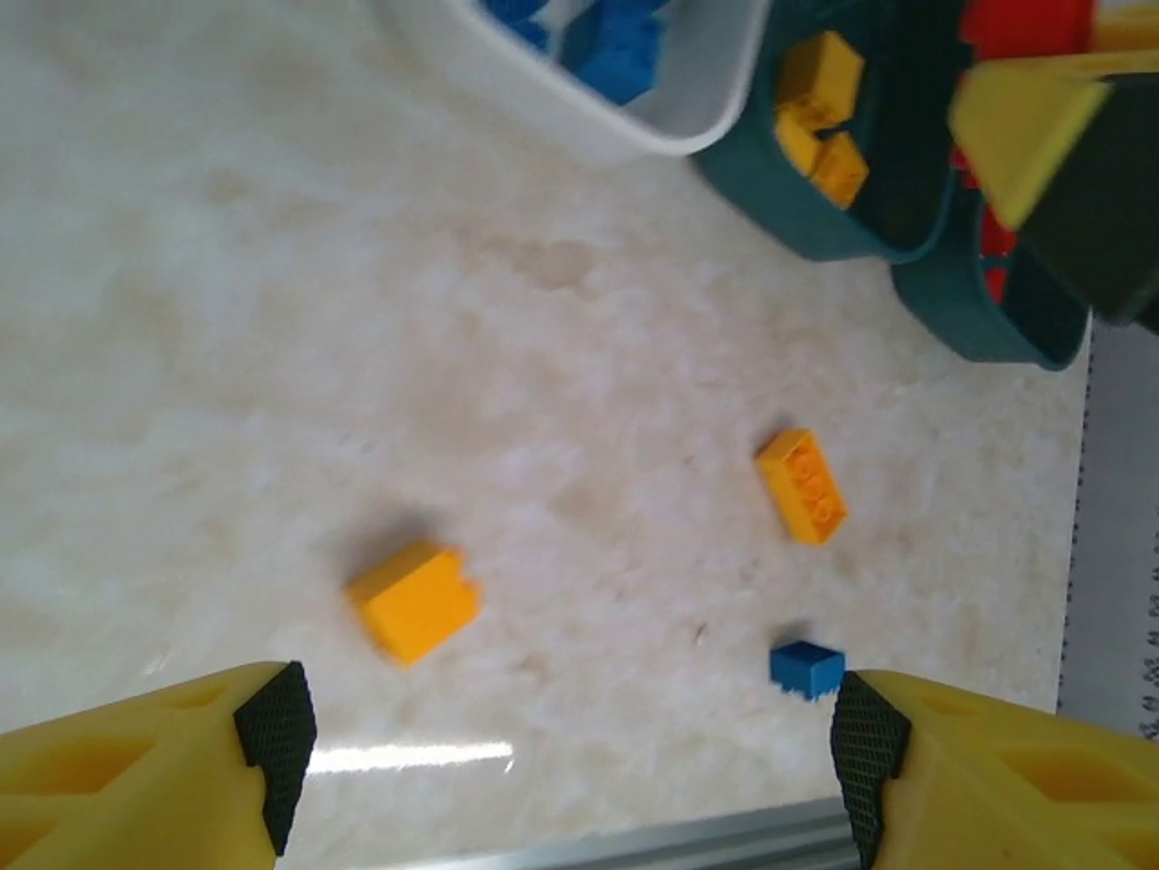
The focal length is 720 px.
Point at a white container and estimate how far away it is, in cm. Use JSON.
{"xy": [694, 104], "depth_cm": 33.2}
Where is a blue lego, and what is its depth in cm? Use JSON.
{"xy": [806, 669], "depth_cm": 40.6}
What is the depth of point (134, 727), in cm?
7.2
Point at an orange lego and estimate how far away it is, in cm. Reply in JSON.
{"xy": [794, 472], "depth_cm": 40.6}
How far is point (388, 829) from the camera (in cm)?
30.0
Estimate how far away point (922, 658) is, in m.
0.52
